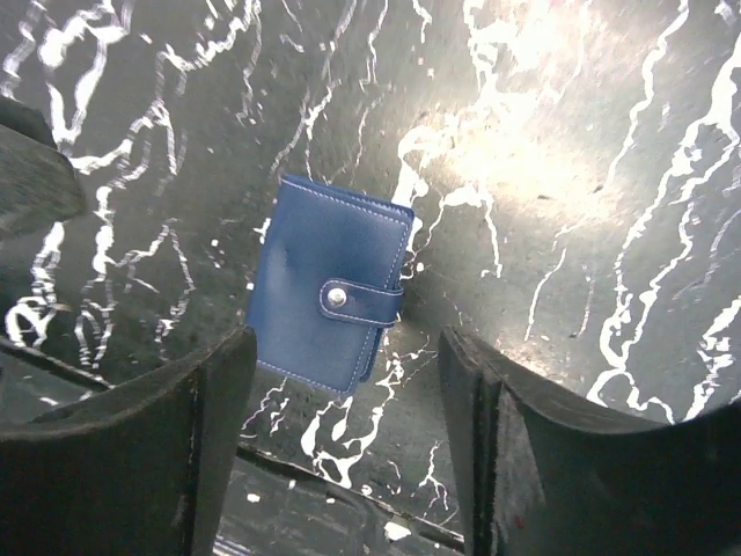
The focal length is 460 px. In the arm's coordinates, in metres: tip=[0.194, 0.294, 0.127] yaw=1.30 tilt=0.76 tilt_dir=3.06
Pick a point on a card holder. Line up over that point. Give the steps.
Card holder: pixel (325, 300)
Spot straight below the gripper: (382, 291)
Error right in the image ≈ -0.030 m
Error up in the image ≈ -0.005 m
Image right, in the arm's axes = (cos(yaw), sin(yaw)) = (cos(1.30), sin(1.30)) = (0.267, 0.964)
Image up, in the arm's axes = (-sin(yaw), cos(yaw)) = (-0.964, 0.267)
Move = error right * image right + error up * image up = -0.030 * (0.267, 0.964) + (-0.005) * (-0.964, 0.267) = (-0.003, -0.030) m
Target = tip + move = (0.194, 0.294) + (-0.003, -0.030) = (0.191, 0.264) m
Distance to move = sqrt((-0.003)^2 + (-0.030)^2) = 0.030 m
Already lined up (within 0.02 m)? 0.030 >= 0.02, so no
